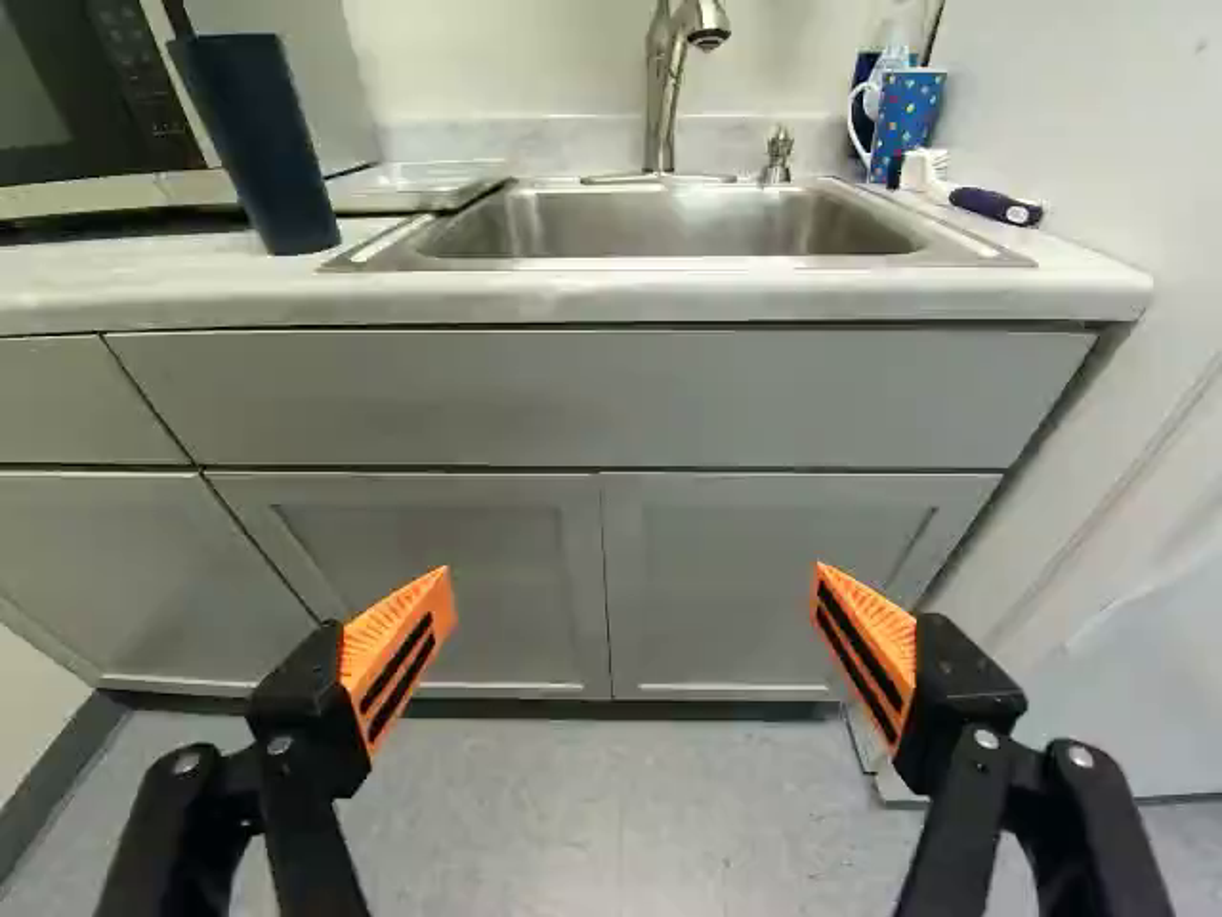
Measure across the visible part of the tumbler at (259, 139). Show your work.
Real size ≈ 8.2 cm
Edges: (215, 154), (306, 125)
Size in pixels = √((306 - 215)² + (154 - 125)²) = 96 px
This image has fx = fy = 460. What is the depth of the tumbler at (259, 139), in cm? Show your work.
Depth = focal length · real size / size in pixels = 460 · 8.2 / 96 = 39.3 cm
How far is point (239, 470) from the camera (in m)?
0.51
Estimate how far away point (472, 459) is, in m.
0.49
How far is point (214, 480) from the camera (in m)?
0.51
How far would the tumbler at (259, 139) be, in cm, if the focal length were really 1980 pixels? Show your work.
Depth = focal length · real size / size in pixels = 1980 · 8.2 / 96 = 169.1 cm
